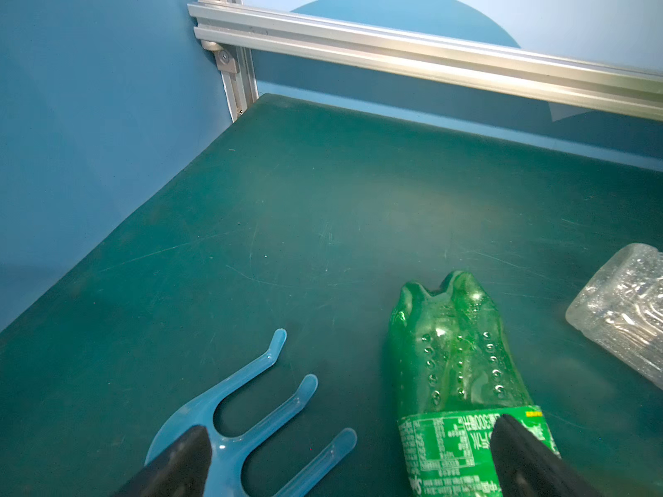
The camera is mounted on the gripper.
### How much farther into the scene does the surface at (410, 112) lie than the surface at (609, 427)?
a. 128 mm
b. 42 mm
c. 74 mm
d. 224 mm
d

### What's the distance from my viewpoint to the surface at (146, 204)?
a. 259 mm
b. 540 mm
a

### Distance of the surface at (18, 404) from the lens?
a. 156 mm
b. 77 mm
a

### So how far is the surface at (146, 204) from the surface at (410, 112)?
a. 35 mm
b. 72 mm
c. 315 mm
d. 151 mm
c

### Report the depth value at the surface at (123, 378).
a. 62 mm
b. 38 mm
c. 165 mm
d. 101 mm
c

